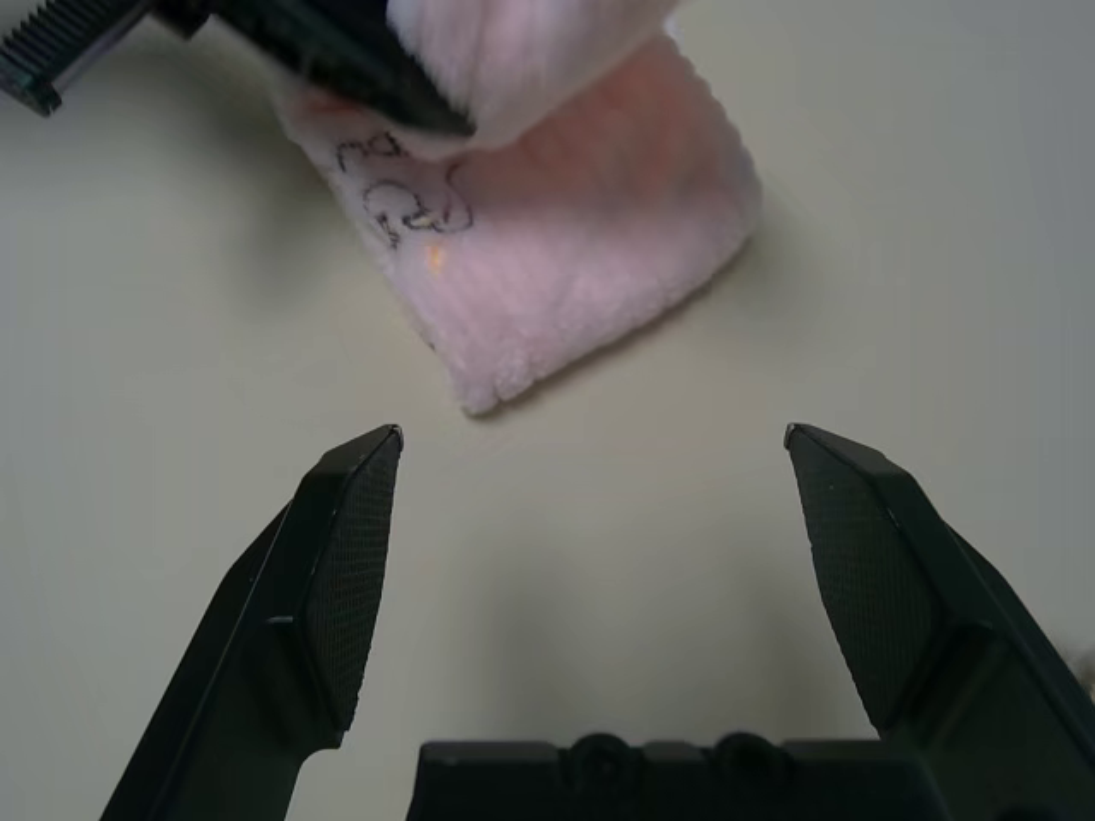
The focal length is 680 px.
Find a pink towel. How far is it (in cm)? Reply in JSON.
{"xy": [531, 248], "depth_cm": 21.7}
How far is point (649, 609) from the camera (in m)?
0.221
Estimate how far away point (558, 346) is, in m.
0.215
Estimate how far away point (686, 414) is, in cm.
23.5
